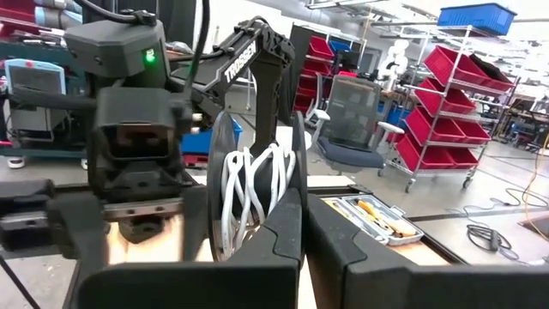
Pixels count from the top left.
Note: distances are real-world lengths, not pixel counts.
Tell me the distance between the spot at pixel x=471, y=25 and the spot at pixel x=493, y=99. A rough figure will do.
1.3 meters
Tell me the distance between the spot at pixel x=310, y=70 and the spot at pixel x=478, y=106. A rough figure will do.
2.5 meters
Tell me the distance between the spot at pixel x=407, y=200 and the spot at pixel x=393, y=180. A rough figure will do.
0.5 meters
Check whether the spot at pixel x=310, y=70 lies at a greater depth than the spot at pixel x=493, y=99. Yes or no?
Yes
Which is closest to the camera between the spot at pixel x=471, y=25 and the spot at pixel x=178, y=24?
The spot at pixel x=471, y=25
